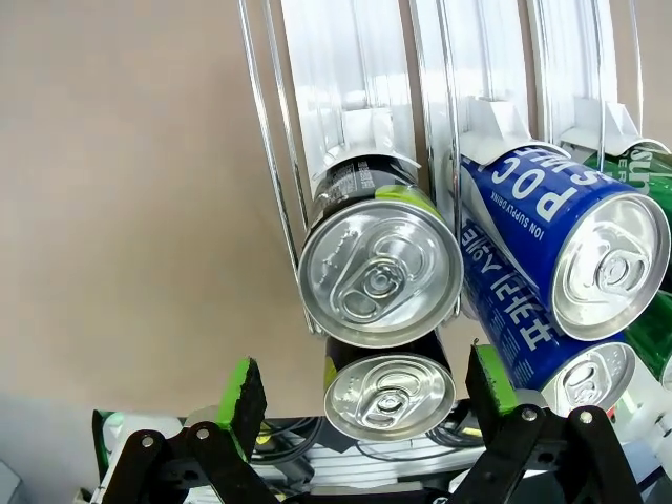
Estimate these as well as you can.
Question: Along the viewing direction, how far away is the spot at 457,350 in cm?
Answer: Approximately 28.7 cm.

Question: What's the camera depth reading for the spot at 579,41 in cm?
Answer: The spot at 579,41 sits about 17.9 cm away.

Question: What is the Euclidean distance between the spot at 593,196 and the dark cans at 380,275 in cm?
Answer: About 6.9 cm, straight-line.

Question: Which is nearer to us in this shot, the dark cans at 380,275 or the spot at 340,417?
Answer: The dark cans at 380,275, it seems.

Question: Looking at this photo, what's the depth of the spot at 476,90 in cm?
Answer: Roughly 19.7 cm.

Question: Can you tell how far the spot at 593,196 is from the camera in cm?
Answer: 9.2 cm or so.

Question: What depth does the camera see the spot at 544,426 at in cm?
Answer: Somewhere near 8.8 cm.

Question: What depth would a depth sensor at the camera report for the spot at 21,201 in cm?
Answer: The spot at 21,201 sits about 23.1 cm away.

